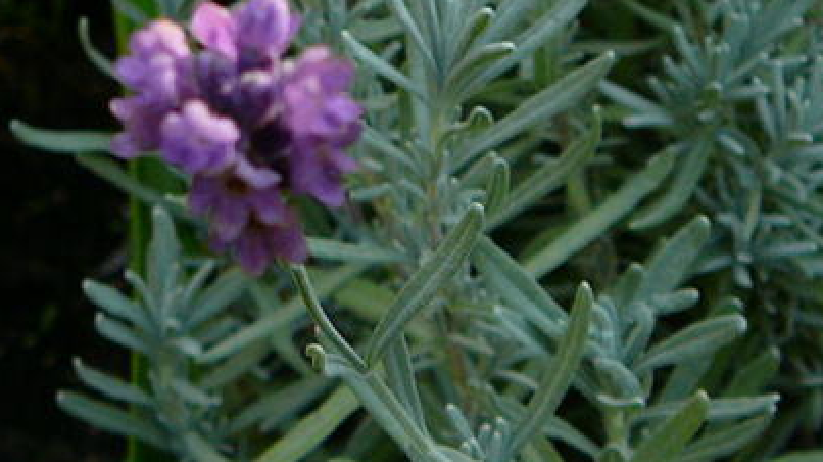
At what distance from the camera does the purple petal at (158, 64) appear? about 289mm
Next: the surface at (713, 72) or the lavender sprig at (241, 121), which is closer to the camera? the lavender sprig at (241, 121)
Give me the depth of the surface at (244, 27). about 291mm
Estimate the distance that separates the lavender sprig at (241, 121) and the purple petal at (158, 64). about 10mm
